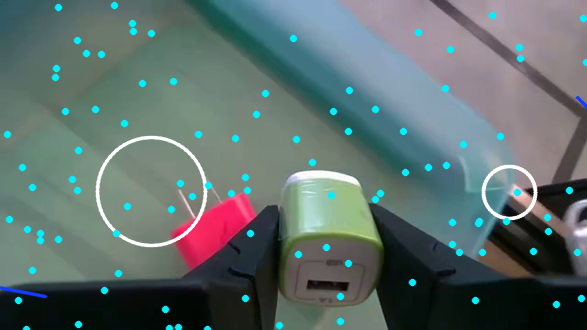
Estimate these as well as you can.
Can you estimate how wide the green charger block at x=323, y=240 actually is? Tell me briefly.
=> Close to 2.8 centimetres.
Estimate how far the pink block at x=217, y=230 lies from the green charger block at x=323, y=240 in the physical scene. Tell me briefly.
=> approx 4.9 centimetres
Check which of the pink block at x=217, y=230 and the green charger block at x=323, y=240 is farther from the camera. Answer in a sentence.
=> The more distant is the pink block.
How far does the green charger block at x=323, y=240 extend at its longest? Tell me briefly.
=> 4.3 centimetres or so.
